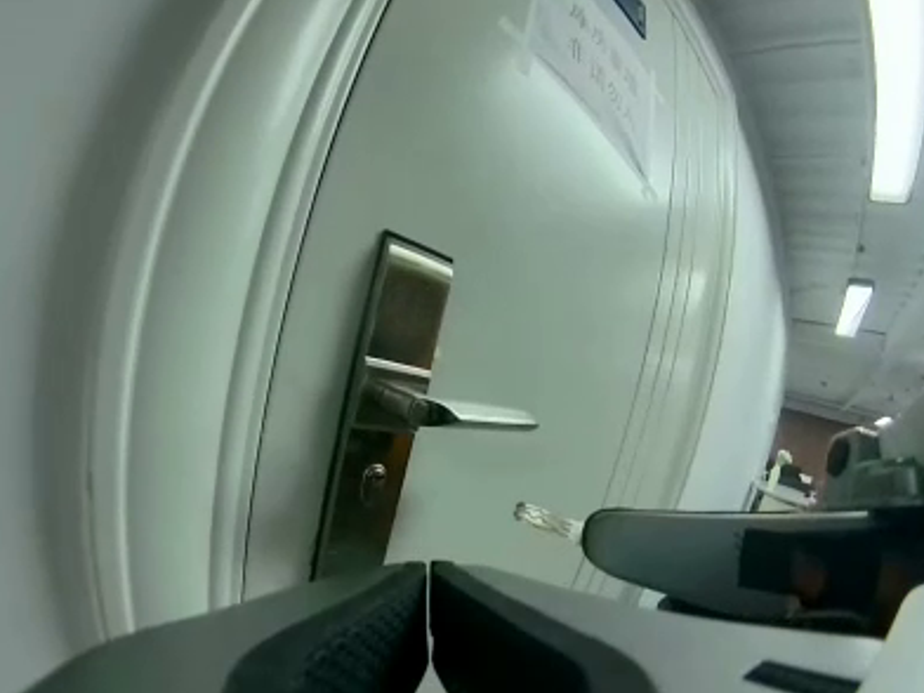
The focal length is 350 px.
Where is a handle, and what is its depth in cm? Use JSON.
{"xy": [420, 411], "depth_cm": 24.5}
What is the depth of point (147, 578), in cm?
19.5
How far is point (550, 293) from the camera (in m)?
0.384
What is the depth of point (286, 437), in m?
0.258
